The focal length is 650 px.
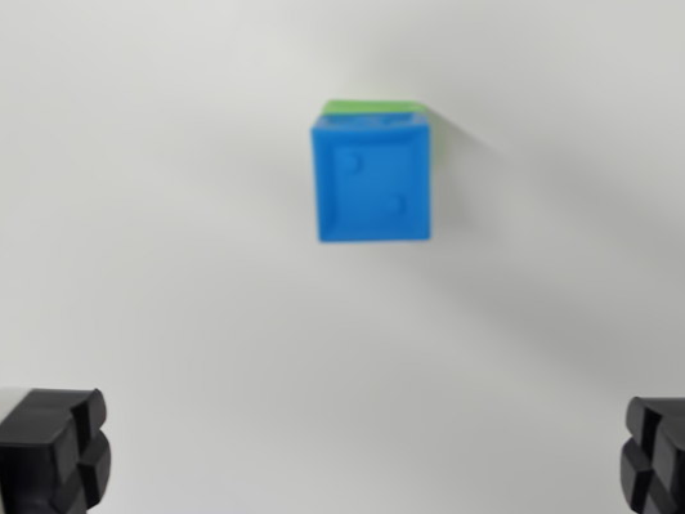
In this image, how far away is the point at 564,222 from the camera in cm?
41.4

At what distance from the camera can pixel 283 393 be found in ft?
1.524

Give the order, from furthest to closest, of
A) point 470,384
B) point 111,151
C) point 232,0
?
point 470,384 → point 111,151 → point 232,0

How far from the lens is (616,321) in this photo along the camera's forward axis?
0.433m

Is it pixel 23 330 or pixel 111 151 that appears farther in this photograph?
pixel 23 330

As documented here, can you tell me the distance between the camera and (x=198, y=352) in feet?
1.503

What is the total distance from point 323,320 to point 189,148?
142 mm

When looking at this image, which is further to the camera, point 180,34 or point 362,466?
point 362,466

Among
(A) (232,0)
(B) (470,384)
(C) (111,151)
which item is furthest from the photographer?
(B) (470,384)

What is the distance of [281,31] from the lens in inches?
15.33

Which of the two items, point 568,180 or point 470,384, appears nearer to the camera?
point 568,180

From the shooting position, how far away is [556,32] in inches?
14.94

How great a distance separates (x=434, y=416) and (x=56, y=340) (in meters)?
0.266

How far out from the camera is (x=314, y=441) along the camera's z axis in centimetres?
47.5

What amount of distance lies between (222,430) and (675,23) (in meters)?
0.398

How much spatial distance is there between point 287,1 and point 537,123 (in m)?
0.167

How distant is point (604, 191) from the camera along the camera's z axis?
407 mm

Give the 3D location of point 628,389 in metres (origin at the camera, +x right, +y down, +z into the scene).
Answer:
(0.199, 0.092, 0.448)

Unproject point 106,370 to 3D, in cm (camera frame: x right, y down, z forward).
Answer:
(-16.3, 7.8, 46.6)

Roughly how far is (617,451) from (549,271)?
148 mm

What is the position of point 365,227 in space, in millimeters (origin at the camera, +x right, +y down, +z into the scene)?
(10, -14, 301)

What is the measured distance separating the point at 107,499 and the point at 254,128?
29.8 centimetres

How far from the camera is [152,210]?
42.8 centimetres
